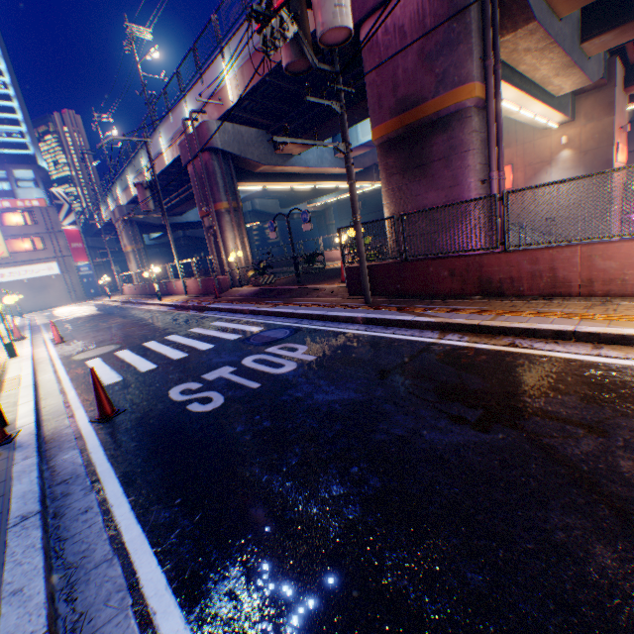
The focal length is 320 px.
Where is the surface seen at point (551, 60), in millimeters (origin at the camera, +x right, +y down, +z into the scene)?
(8776, -9593, 11875)

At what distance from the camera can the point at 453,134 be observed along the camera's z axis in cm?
849

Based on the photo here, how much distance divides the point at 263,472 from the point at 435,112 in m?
9.69

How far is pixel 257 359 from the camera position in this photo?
21.8ft

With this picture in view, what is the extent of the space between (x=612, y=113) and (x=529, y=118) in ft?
18.7

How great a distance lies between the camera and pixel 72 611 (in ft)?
6.97

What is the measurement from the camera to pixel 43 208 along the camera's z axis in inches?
1505

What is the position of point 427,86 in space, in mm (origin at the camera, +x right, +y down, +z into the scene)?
(2986, -6227, 8570)

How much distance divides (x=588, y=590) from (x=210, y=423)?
393 cm

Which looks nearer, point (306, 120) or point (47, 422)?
point (47, 422)

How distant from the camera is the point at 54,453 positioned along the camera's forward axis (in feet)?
13.9

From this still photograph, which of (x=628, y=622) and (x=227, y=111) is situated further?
(x=227, y=111)

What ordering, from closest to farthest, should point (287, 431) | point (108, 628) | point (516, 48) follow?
point (108, 628) → point (287, 431) → point (516, 48)

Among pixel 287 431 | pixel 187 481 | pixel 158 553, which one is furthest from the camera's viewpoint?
pixel 287 431

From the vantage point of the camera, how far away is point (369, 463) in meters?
3.05

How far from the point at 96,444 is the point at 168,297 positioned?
20059 mm

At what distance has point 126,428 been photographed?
461 centimetres

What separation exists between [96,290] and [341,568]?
51850mm

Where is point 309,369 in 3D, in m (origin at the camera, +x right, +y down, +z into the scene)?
(-0.13, 0.93, 5.58)

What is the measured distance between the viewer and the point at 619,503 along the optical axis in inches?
87.6

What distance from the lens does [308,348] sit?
6.77 metres

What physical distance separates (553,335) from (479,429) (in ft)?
9.18

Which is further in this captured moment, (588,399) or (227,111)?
(227,111)
